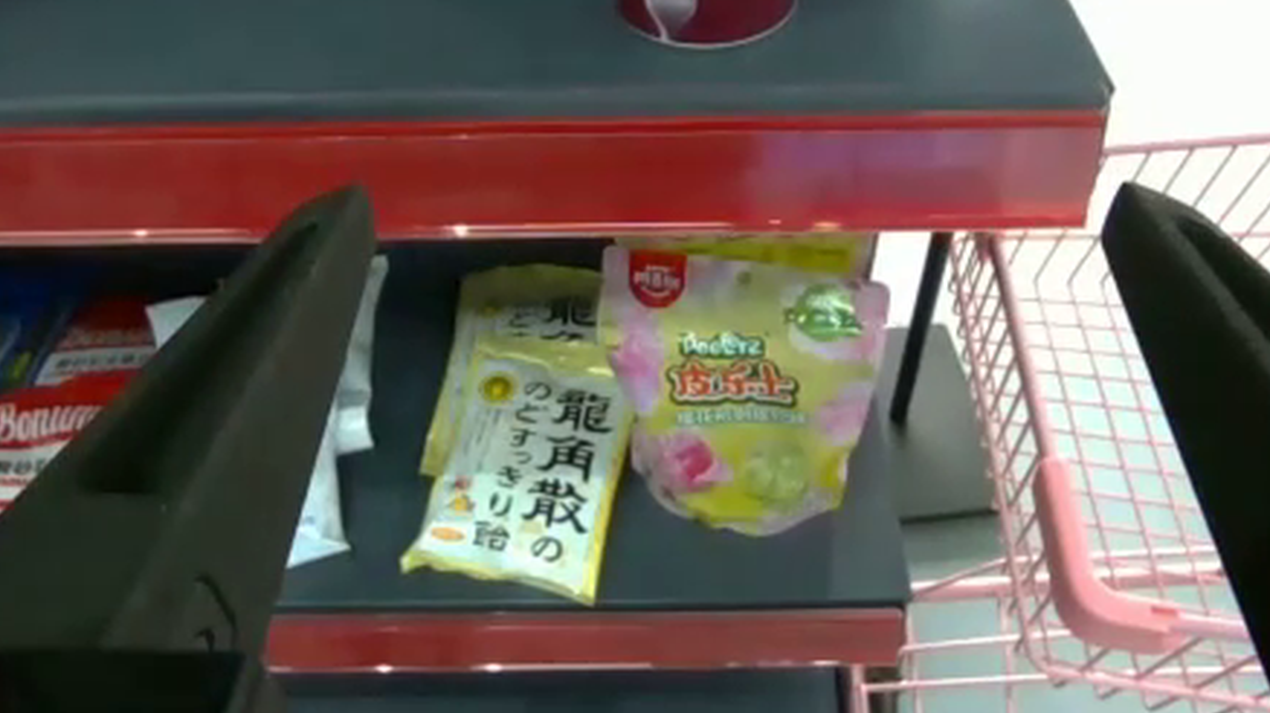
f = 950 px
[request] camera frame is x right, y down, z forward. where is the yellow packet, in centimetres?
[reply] (-9.2, 17.5, 64.0)
